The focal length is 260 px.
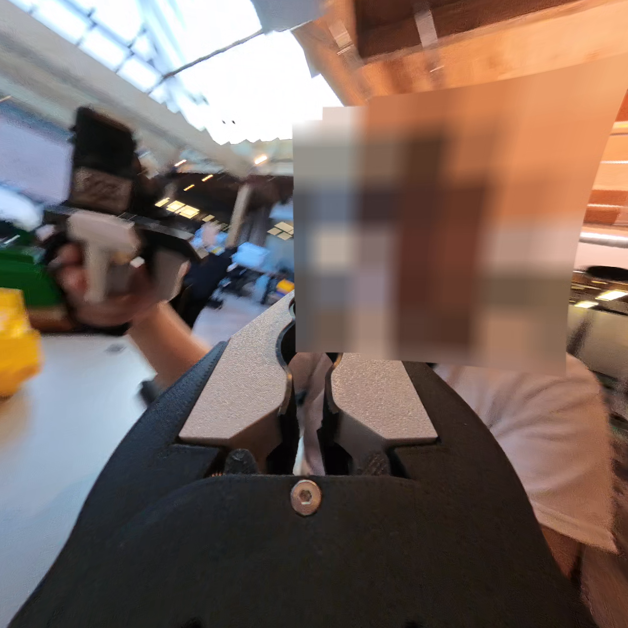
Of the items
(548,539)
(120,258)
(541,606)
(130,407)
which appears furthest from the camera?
(130,407)

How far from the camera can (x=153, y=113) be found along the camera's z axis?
4.830 meters

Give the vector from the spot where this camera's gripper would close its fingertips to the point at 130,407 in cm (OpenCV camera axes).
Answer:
(-32.2, 17.8, 31.0)

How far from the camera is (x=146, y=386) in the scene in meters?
0.497

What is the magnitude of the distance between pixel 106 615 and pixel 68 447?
455 mm

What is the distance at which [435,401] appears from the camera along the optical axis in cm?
7.3

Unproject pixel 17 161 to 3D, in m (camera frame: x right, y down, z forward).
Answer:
(-2.826, -1.456, 2.508)

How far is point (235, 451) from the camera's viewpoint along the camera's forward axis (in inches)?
2.42

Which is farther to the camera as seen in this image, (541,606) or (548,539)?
(548,539)

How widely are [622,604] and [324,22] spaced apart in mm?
4358

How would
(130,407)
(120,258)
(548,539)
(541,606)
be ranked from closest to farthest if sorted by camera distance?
(541,606) < (120,258) < (548,539) < (130,407)

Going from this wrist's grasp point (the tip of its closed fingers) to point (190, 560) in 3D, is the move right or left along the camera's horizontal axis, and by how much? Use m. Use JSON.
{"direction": "left", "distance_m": 0.019}

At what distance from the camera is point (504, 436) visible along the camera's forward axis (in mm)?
291

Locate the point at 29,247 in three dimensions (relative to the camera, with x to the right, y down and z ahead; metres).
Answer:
(-1.251, -0.292, 1.161)

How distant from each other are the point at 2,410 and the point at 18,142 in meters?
3.617

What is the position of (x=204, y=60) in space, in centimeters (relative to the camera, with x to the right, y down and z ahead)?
(-202.2, -470.2, 488.4)

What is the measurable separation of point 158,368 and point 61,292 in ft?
0.459

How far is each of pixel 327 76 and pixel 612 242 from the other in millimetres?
4408

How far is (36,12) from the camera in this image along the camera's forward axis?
3.784 metres

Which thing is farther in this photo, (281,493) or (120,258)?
(120,258)

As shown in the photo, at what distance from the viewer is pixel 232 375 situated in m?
0.082

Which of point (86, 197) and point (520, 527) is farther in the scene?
point (86, 197)

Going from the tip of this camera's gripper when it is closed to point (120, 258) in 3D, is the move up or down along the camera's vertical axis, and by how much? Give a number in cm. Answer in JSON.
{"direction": "up", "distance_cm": 3.3}

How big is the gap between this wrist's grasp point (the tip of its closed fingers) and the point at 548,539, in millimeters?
333

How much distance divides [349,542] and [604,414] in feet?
1.321

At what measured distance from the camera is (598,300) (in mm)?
4135

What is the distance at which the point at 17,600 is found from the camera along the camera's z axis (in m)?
0.210
